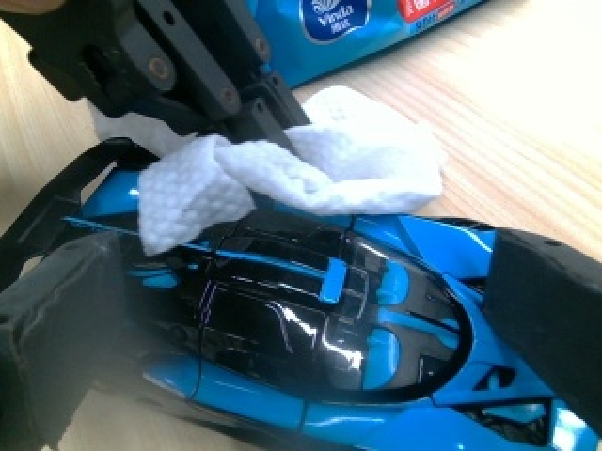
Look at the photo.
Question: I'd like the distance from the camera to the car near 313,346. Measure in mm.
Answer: approx. 90 mm

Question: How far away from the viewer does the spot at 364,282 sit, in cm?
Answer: approx. 10.0 cm

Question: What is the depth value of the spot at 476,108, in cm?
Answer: approx. 18.3 cm

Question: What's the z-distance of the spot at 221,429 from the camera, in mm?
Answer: approx. 99 mm

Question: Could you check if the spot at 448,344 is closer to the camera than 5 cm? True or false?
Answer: false

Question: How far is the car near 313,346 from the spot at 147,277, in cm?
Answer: approx. 4.3 cm

